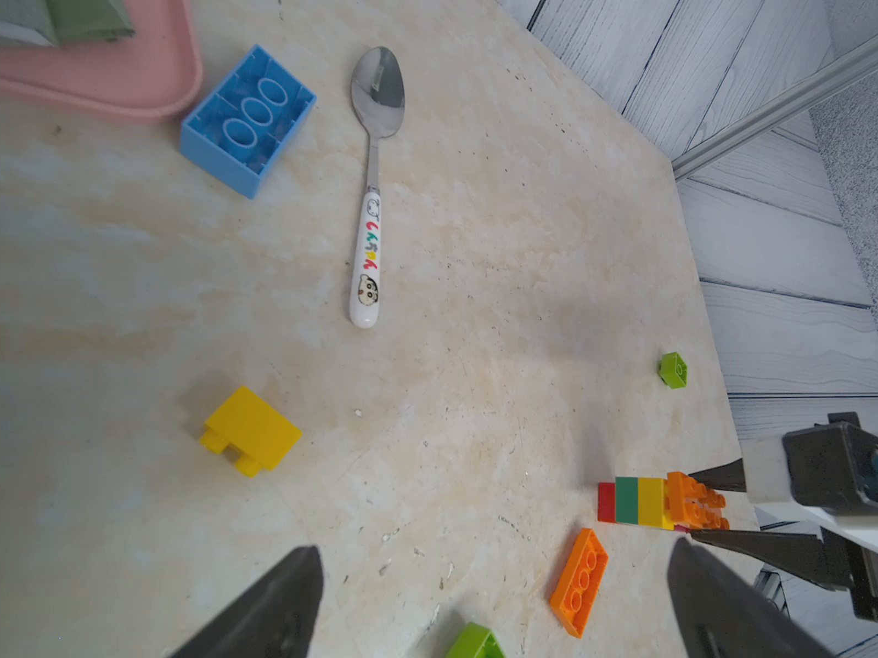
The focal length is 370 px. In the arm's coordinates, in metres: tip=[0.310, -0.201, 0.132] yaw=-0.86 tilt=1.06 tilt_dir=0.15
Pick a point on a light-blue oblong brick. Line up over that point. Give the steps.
Light-blue oblong brick: pixel (248, 119)
Spot straight below the gripper: (317, 530)
Gap right in the picture ≈ -0.067 m
Gap up in the picture ≈ 0.170 m
Picture right, in the arm's axes = (cos(yaw), sin(yaw)) = (cos(-0.86), sin(-0.86)) = (0.652, -0.758)
Picture up, in the arm's axes = (-sin(yaw), cos(yaw)) = (0.758, 0.652)
Move = gap right × picture right + gap up × picture up = -0.067 × (0.652, -0.758) + 0.170 × (0.758, 0.652) = (0.085, 0.162) m
Target = tip + move = (0.310, -0.201) + (0.085, 0.162) = (0.395, -0.039) m
Length of the move = √(0.085² + 0.162²) = 0.183 m
Lined up before the move (within 0.02 m)? 0.183 ≥ 0.02, so no
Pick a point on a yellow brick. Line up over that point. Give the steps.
Yellow brick: pixel (250, 430)
Spot straight below the gripper: (317, 530)
Gap right in the picture ≈ -0.039 m
Gap up in the picture ≈ 0.039 m
Picture right, in the arm's axes = (cos(yaw), sin(yaw)) = (cos(-0.86), sin(-0.86)) = (0.652, -0.758)
Picture up, in the arm's axes = (-sin(yaw), cos(yaw)) = (0.758, 0.652)
Move = gap right × picture right + gap up × picture up = -0.039 × (0.652, -0.758) + 0.039 × (0.758, 0.652) = (0.004, 0.055) m
Target = tip + move = (0.310, -0.201) + (0.004, 0.055) = (0.314, -0.146) m
Length of the move = √(0.004² + 0.055²) = 0.055 m
Lined up before the move (within 0.02 m)? 0.055 ≥ 0.02, so no
